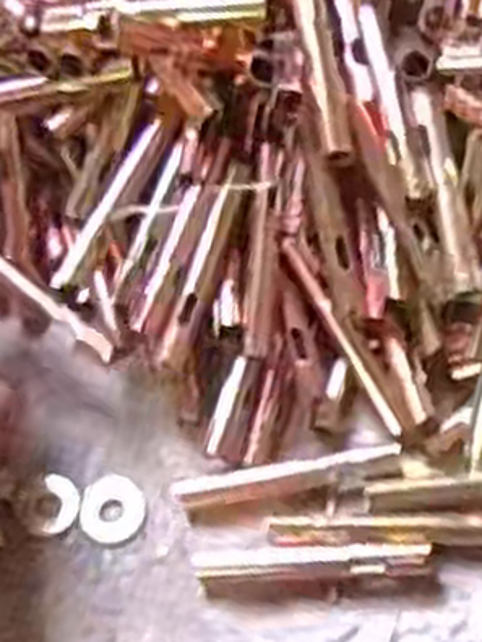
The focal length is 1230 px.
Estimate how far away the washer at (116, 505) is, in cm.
46.8
